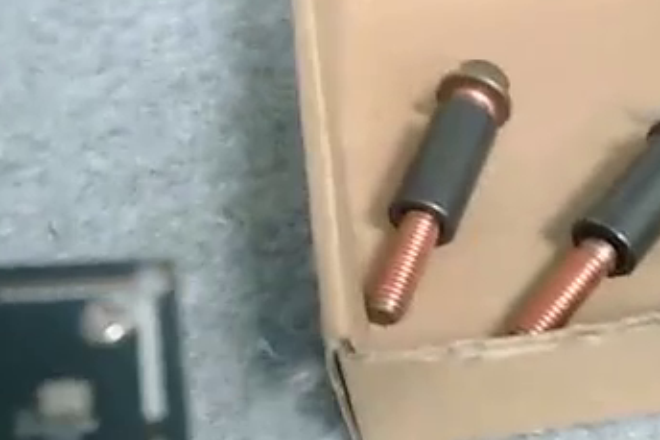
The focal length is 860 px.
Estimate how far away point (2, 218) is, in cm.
23.1
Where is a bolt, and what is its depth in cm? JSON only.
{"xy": [472, 95], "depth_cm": 22.0}
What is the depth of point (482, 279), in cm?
21.0
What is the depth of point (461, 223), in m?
0.219
